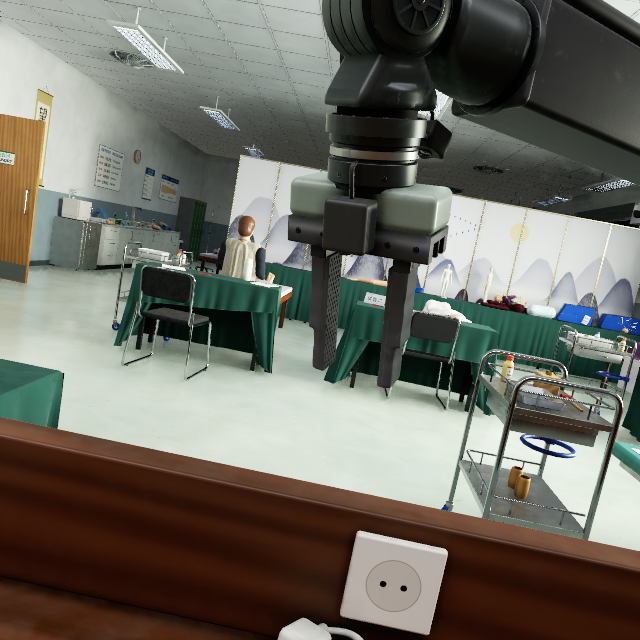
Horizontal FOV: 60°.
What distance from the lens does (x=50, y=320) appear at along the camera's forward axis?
5490 millimetres

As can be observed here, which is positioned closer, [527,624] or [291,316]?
[527,624]

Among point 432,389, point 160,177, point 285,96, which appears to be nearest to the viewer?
point 432,389

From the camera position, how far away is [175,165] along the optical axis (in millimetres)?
14812

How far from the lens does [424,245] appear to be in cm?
37.7

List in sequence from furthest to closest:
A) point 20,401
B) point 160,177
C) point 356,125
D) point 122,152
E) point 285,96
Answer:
point 160,177 → point 122,152 → point 285,96 → point 20,401 → point 356,125

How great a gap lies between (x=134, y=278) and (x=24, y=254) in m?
3.274

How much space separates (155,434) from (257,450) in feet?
1.918

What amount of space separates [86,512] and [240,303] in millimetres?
4404

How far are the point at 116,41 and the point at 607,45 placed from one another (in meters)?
8.179

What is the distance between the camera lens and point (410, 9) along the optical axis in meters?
0.333

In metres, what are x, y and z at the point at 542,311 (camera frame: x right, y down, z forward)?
(3.307, -0.126, 8.295)

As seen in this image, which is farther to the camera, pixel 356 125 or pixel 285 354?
pixel 285 354

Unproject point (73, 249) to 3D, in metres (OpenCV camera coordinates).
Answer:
(-4.197, -1.200, 9.504)

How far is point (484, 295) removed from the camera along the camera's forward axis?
8686 millimetres

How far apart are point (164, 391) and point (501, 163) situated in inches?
332.74

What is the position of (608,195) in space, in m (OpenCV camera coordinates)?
(5.492, -2.370, 10.626)

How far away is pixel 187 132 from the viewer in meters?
13.785

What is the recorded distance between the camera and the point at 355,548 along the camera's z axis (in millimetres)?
507

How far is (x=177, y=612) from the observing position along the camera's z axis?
53.6 cm

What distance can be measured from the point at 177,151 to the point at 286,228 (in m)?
7.261

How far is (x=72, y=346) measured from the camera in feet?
15.393
